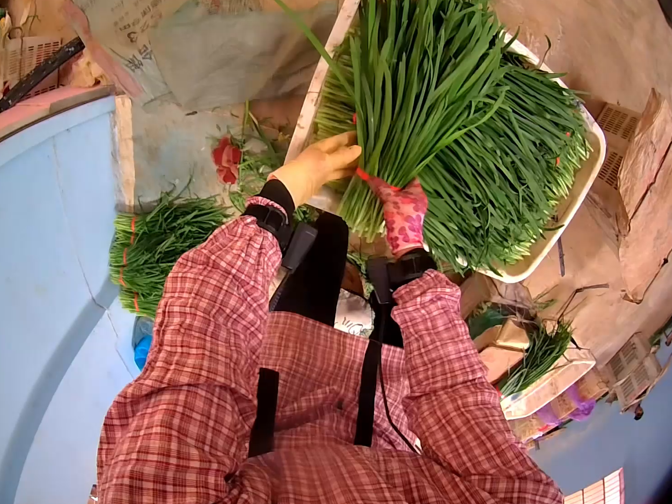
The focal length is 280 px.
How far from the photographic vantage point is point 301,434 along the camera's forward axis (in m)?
0.341

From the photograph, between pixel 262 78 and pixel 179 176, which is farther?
pixel 179 176

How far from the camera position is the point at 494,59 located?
0.991 feet

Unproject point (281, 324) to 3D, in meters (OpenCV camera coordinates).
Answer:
(-0.097, 0.130, 0.487)

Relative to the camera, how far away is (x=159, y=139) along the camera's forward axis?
2.506 ft

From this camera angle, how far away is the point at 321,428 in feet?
1.180

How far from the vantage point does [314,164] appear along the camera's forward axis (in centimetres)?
38.1

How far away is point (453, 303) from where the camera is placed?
37.6cm

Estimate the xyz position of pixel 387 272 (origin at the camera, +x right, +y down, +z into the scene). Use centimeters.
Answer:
(7.6, 3.0, 41.2)

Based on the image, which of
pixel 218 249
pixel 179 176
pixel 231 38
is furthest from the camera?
pixel 179 176

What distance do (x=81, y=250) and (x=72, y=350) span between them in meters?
0.422

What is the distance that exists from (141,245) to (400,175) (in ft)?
3.208

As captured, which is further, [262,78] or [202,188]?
[202,188]

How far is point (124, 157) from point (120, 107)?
0.659ft

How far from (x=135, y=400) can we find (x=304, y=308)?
45.7cm

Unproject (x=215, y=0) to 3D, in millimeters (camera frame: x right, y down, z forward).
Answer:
(-307, -674, 473)

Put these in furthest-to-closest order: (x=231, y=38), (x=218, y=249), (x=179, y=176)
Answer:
(x=179, y=176) > (x=231, y=38) > (x=218, y=249)

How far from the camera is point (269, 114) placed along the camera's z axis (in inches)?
29.49

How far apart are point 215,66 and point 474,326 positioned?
1171mm

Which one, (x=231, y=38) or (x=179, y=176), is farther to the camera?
(x=179, y=176)

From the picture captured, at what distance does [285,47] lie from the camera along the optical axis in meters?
0.597

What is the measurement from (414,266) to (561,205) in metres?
0.491

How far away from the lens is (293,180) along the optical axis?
37.6cm
